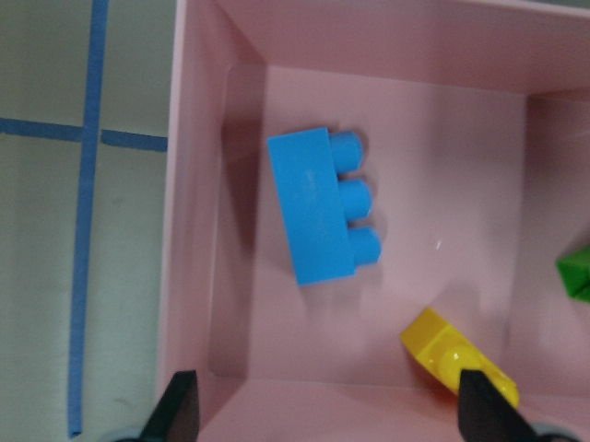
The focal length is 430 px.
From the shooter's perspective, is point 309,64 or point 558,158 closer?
point 309,64

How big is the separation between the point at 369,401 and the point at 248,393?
83 mm

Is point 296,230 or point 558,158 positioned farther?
point 558,158

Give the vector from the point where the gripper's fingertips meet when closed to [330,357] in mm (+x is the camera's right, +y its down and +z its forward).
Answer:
(12, 42, 153)

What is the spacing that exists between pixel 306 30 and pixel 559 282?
0.253 m

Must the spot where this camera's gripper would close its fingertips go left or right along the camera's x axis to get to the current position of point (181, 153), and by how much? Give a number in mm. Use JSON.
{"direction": "left", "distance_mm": 66}

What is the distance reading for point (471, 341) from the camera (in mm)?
315

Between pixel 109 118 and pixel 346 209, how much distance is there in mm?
183

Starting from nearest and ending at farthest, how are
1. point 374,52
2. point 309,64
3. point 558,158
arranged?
point 374,52, point 309,64, point 558,158

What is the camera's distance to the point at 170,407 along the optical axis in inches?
4.75

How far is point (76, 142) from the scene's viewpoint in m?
0.308

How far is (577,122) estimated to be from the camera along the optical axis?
12.18 inches

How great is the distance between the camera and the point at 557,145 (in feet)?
1.014

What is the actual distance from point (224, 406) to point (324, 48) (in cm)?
23.0

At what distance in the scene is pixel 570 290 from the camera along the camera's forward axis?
313 millimetres

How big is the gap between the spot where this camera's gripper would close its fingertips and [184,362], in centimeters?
10.3

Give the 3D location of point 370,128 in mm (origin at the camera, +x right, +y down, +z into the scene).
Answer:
(52, -67, 304)

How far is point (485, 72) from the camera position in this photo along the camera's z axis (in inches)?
10.54

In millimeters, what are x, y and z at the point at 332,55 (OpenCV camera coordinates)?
(22, -104, 266)

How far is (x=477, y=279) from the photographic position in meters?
0.313

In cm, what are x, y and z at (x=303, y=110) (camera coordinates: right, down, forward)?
(0.4, -7.9, 30.2)

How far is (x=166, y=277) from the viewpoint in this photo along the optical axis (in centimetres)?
19.4

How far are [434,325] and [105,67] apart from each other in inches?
11.46

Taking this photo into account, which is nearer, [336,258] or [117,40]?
[336,258]

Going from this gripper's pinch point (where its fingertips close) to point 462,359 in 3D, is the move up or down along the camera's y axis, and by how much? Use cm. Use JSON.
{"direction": "down", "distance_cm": 2.4}

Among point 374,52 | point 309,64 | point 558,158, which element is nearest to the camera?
point 374,52

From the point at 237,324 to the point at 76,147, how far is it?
0.173 m
